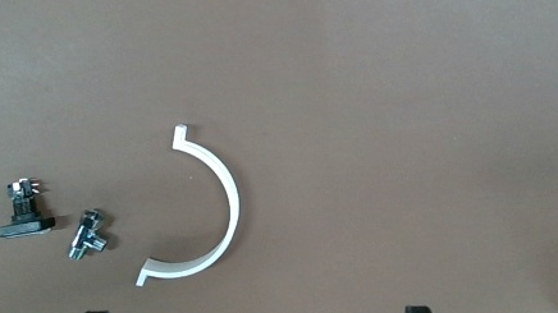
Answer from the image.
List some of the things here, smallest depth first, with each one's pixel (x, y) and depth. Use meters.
1. silver metal connector: [87, 236], 0.571 m
2. white curved plastic part: [152, 267], 0.579 m

